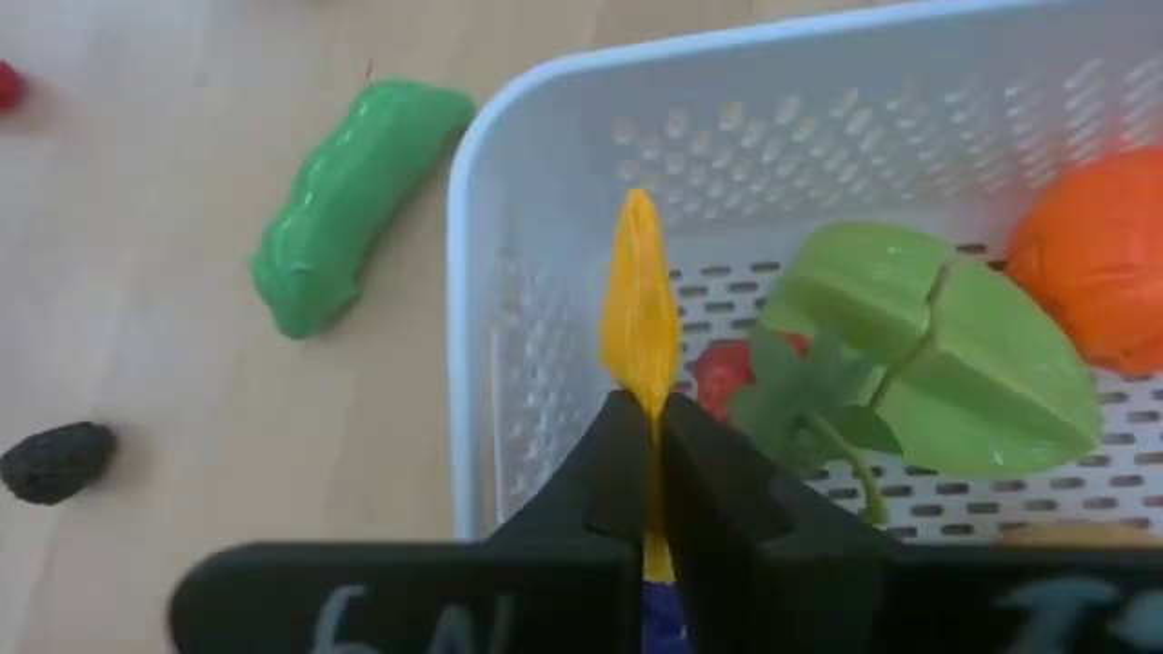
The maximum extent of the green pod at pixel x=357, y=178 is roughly 8.4 cm.
